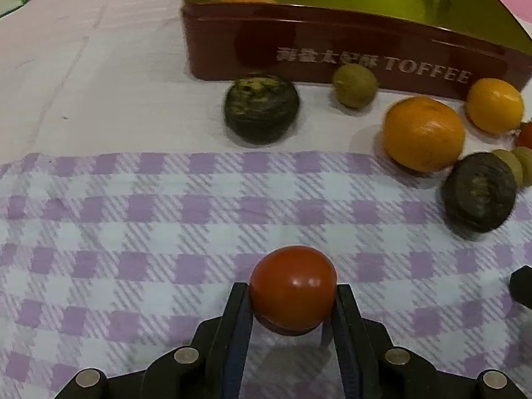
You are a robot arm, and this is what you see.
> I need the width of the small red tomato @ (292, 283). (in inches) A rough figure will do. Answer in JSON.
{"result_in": 1}
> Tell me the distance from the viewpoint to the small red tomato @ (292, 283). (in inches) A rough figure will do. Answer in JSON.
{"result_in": 4}
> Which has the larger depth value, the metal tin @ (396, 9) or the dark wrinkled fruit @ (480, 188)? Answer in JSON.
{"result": "metal tin"}
